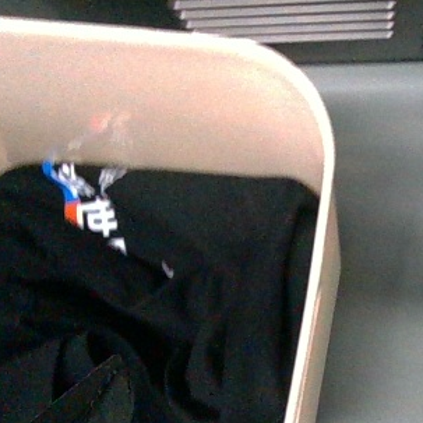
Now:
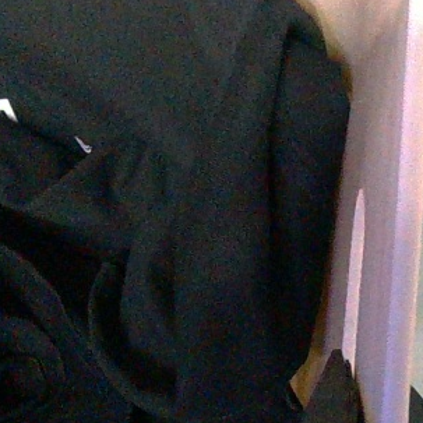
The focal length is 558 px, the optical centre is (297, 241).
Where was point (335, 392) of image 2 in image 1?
on the gripper
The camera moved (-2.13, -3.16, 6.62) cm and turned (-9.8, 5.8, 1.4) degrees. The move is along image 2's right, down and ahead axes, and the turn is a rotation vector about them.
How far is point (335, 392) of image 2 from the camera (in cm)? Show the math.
Same point in image 1: it moves with the camera, so can't triangulate
Depth by eye ≈ 8.4 cm
